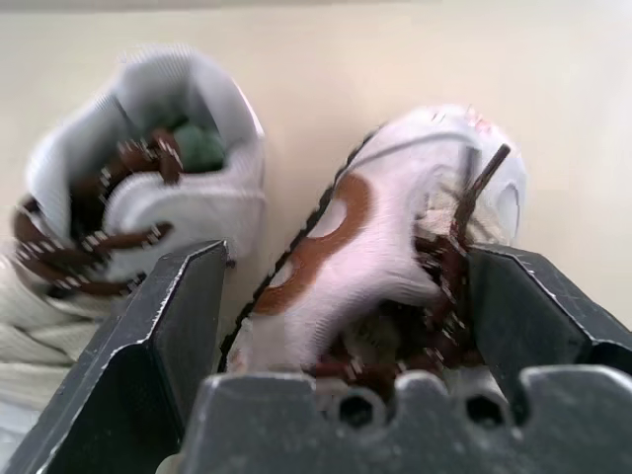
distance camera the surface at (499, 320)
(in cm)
8.1
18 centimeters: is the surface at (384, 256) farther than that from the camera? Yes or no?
No
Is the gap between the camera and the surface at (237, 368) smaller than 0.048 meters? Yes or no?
No
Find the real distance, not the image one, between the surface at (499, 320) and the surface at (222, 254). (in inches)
2.6
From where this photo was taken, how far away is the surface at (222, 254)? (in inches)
4.0
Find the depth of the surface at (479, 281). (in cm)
9.0
